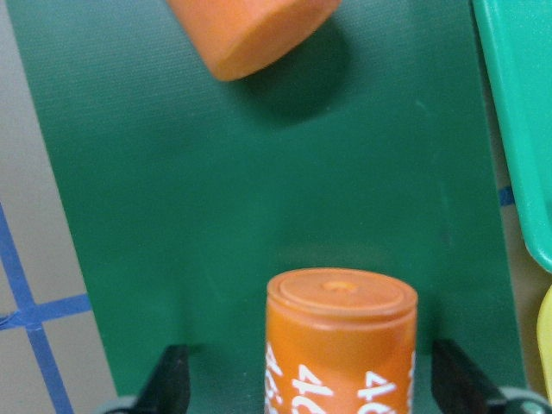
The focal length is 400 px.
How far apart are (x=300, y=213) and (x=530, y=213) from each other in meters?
0.110

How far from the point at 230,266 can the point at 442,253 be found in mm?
74

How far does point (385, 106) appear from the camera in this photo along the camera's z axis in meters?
0.135

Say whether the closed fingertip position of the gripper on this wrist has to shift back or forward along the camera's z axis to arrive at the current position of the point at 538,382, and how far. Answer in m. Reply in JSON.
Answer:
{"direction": "forward", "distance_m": 0.041}

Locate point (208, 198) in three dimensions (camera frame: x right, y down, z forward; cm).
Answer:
(-2.4, -0.3, 13.9)

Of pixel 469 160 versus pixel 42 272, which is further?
pixel 42 272

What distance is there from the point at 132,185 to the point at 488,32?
15.9 centimetres

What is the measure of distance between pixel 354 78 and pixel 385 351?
0.086m

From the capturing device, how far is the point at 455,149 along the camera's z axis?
13.6cm

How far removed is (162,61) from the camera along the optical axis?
0.439 ft

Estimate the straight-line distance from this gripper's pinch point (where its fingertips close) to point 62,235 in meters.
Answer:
0.144

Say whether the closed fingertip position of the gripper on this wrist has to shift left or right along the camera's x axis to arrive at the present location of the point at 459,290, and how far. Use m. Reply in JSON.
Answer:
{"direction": "right", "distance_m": 0.052}

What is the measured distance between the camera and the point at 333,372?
110 mm

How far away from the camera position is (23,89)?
0.671ft

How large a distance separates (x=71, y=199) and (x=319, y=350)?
97 millimetres

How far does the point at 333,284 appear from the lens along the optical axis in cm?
12.6

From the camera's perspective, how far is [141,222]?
140 millimetres

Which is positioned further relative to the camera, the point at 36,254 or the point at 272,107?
the point at 36,254

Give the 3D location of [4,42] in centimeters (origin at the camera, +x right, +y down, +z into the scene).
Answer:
(-13.8, -8.3, 20.2)

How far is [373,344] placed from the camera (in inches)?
4.19

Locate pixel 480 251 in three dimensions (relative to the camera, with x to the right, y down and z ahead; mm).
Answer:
(71, 15, 140)

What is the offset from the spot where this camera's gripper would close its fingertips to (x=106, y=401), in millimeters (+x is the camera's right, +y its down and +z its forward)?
(-108, 52, 65)

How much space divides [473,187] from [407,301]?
0.050m

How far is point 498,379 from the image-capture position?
146 millimetres

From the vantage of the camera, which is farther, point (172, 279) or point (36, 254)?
point (36, 254)
